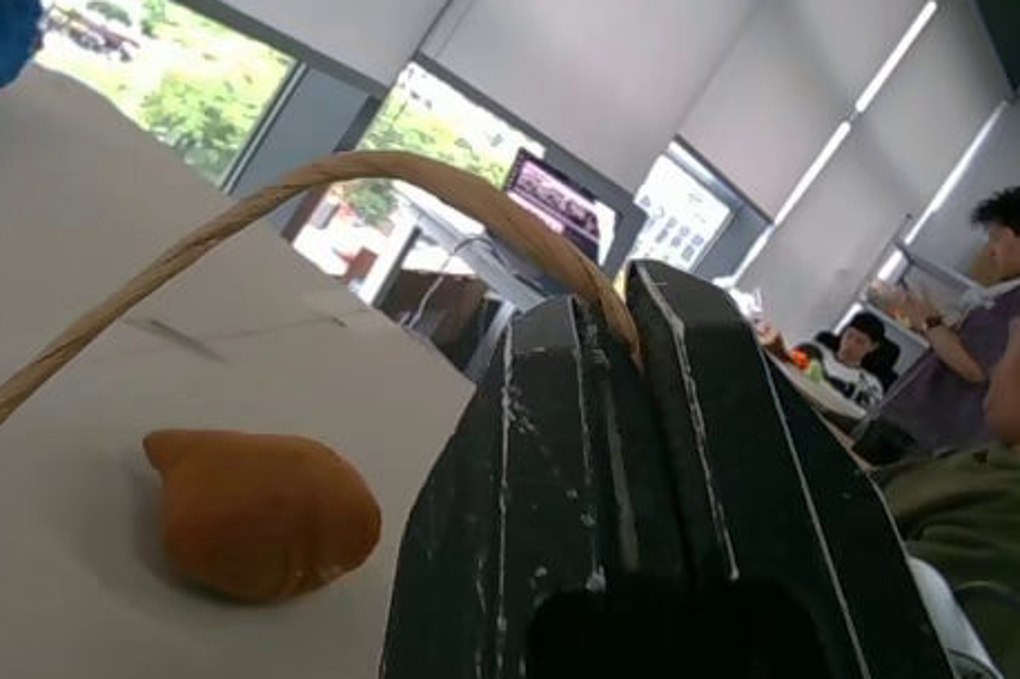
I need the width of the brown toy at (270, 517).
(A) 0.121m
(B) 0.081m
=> (B) 0.081m
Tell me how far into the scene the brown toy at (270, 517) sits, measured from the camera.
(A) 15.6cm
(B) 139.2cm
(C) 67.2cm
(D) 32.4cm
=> (D) 32.4cm
